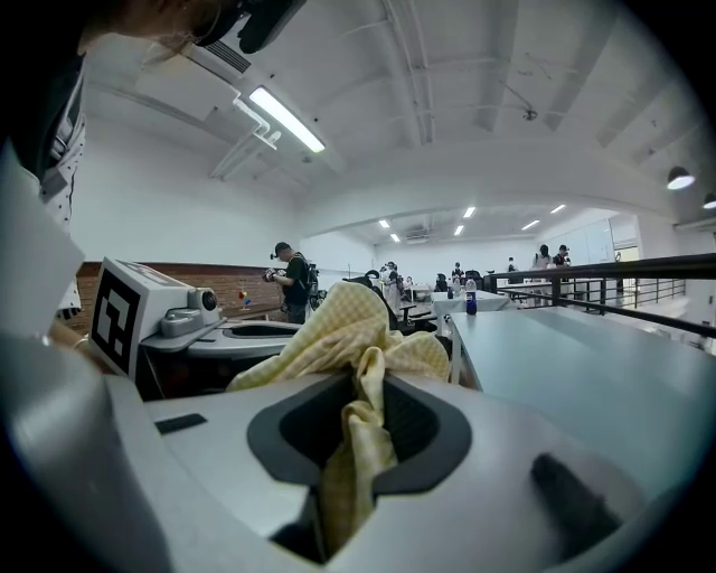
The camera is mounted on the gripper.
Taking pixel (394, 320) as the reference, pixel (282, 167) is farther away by 0.88 m.
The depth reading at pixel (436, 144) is 2.33 m.
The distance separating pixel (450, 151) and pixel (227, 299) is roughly 4.41 m.
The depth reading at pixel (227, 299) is 2.14 m.
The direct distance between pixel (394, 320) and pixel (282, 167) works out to 3.22 m.
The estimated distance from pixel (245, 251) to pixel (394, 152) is 3.17 m.
